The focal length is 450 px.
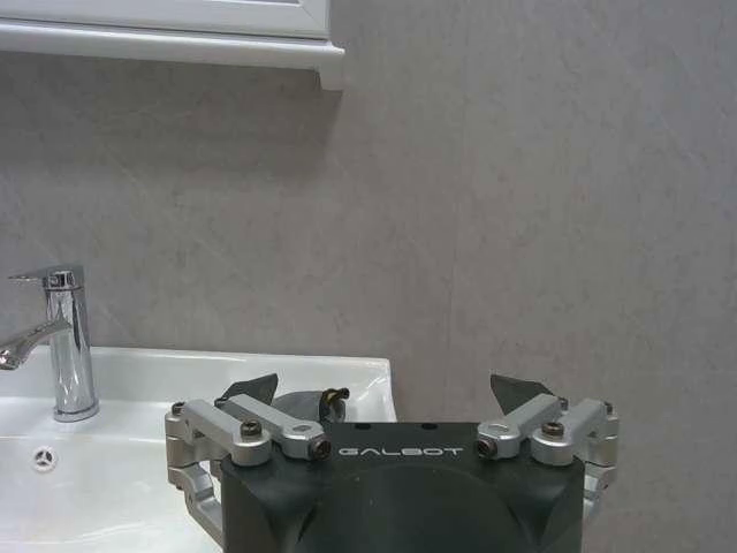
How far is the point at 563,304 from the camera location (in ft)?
2.120

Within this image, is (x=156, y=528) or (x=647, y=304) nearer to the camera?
(x=156, y=528)

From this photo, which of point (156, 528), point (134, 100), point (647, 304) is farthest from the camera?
point (647, 304)

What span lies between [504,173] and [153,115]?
0.477 metres

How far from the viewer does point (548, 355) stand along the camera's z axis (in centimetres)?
65.6

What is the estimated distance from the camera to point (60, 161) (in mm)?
589

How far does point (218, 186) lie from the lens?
60.2 cm

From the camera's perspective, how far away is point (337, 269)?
62.6 centimetres

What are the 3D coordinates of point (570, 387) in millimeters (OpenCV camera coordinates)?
(309, 161, 665)

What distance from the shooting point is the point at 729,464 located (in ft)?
2.262

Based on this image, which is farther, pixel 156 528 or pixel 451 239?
pixel 451 239

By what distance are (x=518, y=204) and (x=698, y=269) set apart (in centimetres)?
28.6

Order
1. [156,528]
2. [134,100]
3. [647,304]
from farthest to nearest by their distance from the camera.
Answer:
[647,304]
[134,100]
[156,528]

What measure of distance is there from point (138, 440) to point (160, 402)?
87 millimetres

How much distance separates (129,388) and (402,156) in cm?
48.5

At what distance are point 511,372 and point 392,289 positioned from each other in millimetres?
218

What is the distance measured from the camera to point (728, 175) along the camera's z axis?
0.630 metres

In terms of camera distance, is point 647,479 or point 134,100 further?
point 647,479

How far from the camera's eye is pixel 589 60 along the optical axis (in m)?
0.602

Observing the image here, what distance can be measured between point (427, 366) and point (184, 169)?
43.3cm

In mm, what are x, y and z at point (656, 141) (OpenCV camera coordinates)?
(409, -193, 619)

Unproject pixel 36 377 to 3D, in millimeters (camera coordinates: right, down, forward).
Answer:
(-437, 131, 594)

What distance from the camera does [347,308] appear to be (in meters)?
0.634
